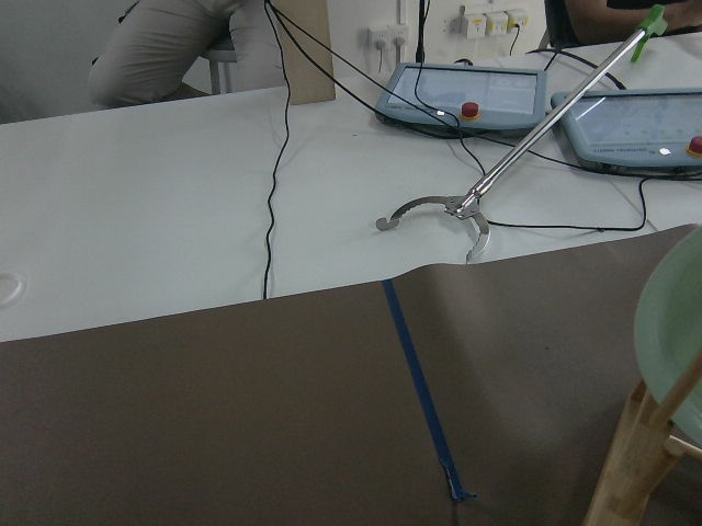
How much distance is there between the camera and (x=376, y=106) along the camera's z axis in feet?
3.060

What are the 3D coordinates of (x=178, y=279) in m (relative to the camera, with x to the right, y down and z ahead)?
(-0.237, 0.019, 0.697)

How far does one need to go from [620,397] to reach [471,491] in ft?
0.505

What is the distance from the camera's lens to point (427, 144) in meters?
0.895

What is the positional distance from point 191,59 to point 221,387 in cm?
110.9

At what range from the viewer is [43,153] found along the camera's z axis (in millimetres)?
940

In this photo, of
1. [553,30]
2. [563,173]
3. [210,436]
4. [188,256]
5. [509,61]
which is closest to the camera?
[210,436]

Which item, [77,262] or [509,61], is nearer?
[77,262]

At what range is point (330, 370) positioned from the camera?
0.454 meters

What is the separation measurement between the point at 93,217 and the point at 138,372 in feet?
1.429

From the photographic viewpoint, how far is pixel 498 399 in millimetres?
427

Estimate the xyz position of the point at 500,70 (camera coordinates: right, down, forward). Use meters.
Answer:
(0.294, -0.385, 1.005)

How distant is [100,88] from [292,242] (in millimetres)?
834

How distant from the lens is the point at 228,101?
1049 mm

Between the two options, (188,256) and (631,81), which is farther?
(631,81)

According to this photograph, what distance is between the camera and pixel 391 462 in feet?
1.292

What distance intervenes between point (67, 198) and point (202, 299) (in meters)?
0.355

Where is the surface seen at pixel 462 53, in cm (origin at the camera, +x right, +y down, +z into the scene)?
(52.1, -100.2, 239.9)

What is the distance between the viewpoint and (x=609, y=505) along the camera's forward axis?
31.5 cm

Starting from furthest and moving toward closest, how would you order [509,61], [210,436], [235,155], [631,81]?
[509,61], [631,81], [235,155], [210,436]

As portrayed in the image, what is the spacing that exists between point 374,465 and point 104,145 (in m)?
0.828

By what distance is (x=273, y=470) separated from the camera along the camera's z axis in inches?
15.50
